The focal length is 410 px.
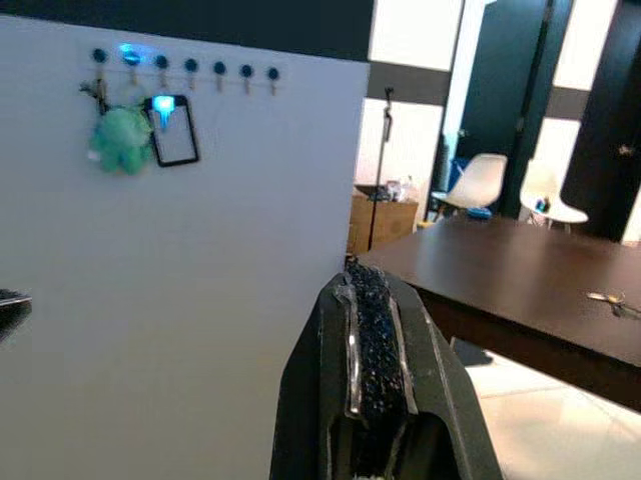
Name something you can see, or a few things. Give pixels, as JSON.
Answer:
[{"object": "white wall", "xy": [201, 301]}]

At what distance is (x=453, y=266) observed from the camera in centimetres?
85.8

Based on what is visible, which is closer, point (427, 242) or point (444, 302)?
point (444, 302)

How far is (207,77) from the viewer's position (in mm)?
559

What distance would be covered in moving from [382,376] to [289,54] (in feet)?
1.947

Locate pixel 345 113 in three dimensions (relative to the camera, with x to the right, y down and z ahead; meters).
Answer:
(0.038, -0.195, 0.648)

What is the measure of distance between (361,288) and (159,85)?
0.551 m

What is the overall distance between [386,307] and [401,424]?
0.075 feet

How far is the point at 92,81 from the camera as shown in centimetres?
51.3

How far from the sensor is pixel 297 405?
72mm

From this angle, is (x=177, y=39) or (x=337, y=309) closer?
(x=337, y=309)

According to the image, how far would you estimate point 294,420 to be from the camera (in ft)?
0.232

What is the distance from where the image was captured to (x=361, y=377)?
6.9 cm

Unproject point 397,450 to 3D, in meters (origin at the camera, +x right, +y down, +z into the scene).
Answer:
(0.013, 0.036, 0.068)

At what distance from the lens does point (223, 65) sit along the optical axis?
0.561 metres

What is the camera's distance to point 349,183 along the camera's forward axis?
2.278 ft

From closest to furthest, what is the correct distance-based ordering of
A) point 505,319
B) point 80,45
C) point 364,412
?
point 364,412 → point 80,45 → point 505,319

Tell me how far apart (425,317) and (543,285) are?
2.788 ft
